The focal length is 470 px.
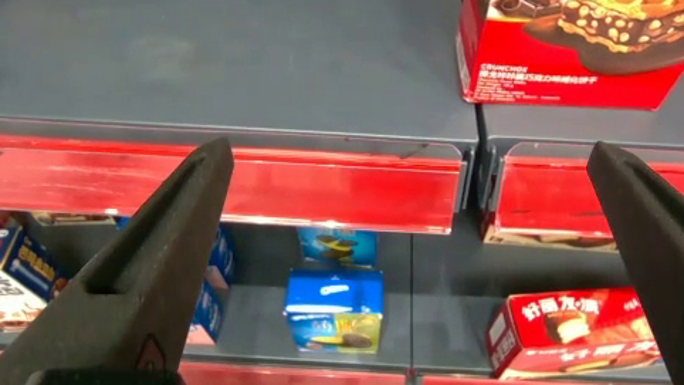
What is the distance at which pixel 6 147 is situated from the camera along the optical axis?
0.23 m

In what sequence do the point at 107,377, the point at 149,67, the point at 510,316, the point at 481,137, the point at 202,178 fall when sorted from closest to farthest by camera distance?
the point at 107,377 → the point at 202,178 → the point at 481,137 → the point at 149,67 → the point at 510,316

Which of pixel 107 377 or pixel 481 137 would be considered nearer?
pixel 107 377

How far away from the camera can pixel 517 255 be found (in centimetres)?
60.9

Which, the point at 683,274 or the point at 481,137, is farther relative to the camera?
the point at 481,137

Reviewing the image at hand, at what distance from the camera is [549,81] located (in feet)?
0.68

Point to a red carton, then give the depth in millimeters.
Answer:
(569, 331), 457 millimeters

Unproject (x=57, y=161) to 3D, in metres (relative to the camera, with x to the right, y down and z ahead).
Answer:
(-0.136, -0.015, 0.232)

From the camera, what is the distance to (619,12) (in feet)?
0.57

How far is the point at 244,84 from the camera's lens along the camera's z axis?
24.4 cm

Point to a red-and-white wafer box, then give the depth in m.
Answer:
[610, 6], 0.174 m

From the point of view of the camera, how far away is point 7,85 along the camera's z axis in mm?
250

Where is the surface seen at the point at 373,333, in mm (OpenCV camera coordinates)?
(36, 152, 509)

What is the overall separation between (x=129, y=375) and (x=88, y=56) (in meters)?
0.24

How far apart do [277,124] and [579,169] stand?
0.14 m

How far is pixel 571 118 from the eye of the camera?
0.22m

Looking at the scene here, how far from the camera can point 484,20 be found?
189 mm

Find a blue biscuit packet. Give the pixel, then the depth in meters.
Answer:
(334, 311), 0.469 meters

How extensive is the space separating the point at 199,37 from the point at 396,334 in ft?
1.40

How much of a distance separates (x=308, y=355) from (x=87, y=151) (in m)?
0.40
